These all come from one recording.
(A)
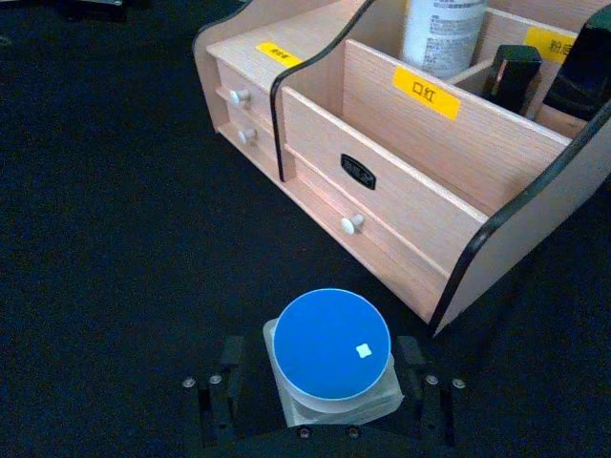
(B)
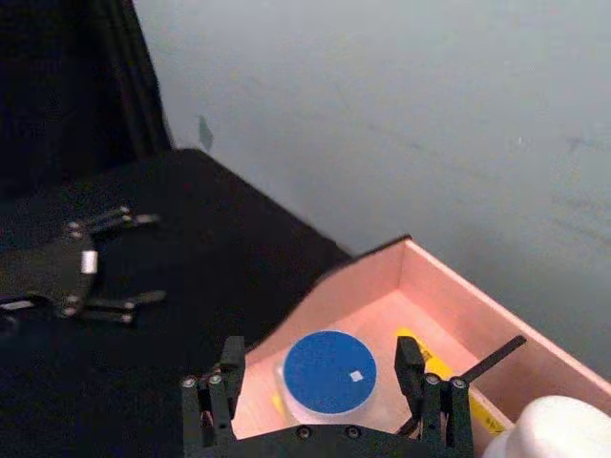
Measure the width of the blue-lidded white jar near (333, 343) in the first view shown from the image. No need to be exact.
2 inches
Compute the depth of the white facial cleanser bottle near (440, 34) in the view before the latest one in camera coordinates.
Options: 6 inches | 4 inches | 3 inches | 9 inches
9 inches
